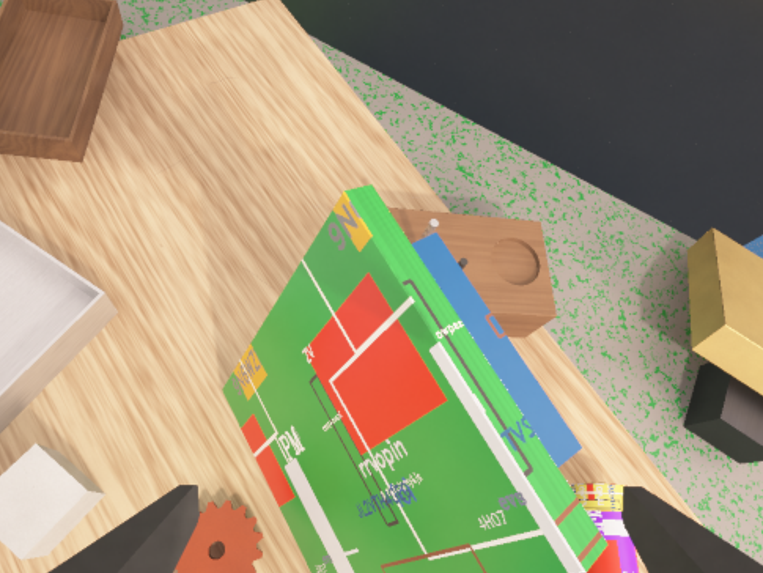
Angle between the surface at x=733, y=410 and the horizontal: 0 degrees
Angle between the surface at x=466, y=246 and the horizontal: 0 degrees
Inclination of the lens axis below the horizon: 65 degrees
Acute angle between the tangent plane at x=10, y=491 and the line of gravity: 90 degrees
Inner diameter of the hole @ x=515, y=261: 0.034 m
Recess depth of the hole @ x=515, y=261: 0.004 m
